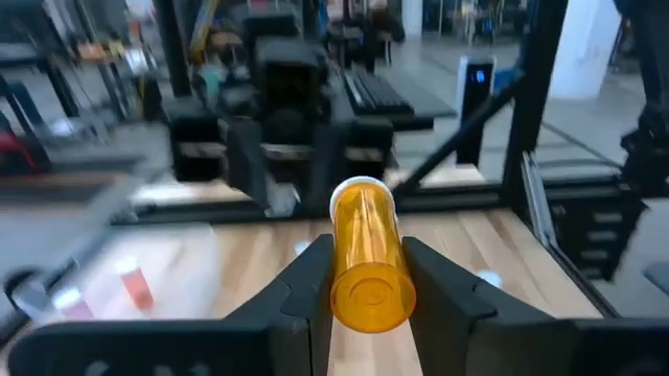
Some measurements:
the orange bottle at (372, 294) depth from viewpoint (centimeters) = 8.4
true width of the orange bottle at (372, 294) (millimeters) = 19
